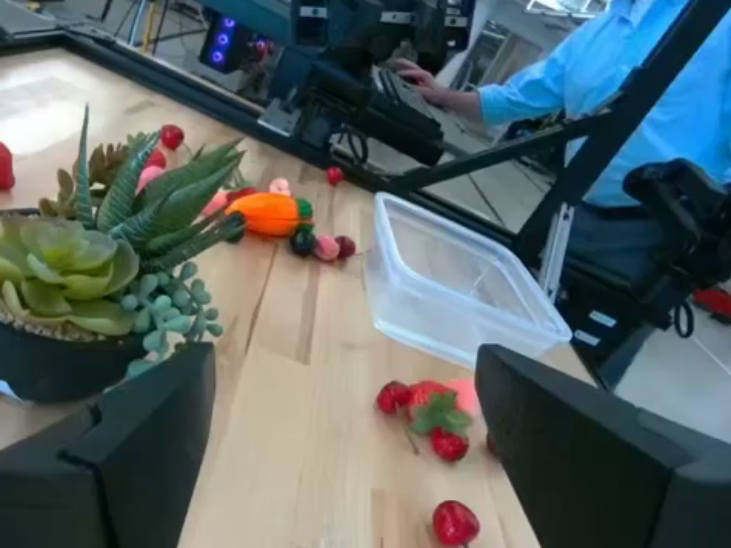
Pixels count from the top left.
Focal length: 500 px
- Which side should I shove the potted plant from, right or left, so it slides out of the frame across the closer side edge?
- right
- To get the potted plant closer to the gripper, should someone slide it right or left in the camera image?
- right
